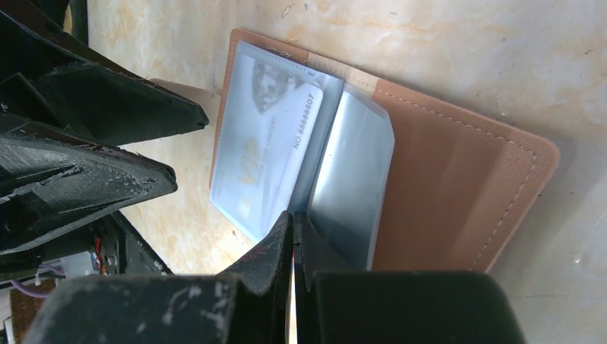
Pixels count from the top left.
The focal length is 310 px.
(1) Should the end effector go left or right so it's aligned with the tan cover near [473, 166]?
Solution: right
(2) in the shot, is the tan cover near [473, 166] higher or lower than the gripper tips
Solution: higher
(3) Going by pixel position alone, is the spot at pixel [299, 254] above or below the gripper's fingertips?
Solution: below
